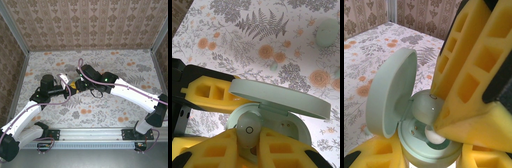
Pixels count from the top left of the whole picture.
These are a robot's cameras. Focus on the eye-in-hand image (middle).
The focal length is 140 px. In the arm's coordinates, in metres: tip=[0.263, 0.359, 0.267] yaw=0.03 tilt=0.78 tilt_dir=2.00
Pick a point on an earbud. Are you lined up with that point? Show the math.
Earbud: pixel (248, 125)
Spot straight below the gripper: (247, 135)
Gap right in the image ≈ 0.006 m
Gap up in the image ≈ 0.007 m
Image right, in the arm's axes = (cos(yaw), sin(yaw)) = (cos(0.03), sin(0.03)) = (1.000, 0.030)
Image up, in the arm's axes = (-sin(yaw), cos(yaw)) = (-0.030, 1.000)
Move = gap right * image right + gap up * image up = 0.006 * (1.000, 0.030) + 0.007 * (-0.030, 1.000) = (0.006, 0.007) m
New position = tip + move = (0.263, 0.359) + (0.006, 0.007) = (0.269, 0.366) m
Distance to move = sqrt(0.006^2 + 0.007^2) = 0.009 m
Lined up (within 0.02 m)? 0.009 < 0.02, so yes
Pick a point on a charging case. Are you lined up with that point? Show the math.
Charging case: pixel (291, 128)
Spot straight below the gripper: (247, 135)
Gap right in the image ≈ 0.028 m
Gap up in the image ≈ 0.003 m
Image right, in the arm's axes = (cos(yaw), sin(yaw)) = (cos(0.03), sin(0.03)) = (1.000, 0.030)
Image up, in the arm's axes = (-sin(yaw), cos(yaw)) = (-0.030, 1.000)
Move = gap right * image right + gap up * image up = 0.028 * (1.000, 0.030) + 0.003 * (-0.030, 1.000) = (0.028, 0.004) m
New position = tip + move = (0.263, 0.359) + (0.028, 0.004) = (0.291, 0.363) m
Distance to move = sqrt(0.028^2 + 0.004^2) = 0.028 m
Lined up (within 0.02 m)? 0.028 >= 0.02, so no
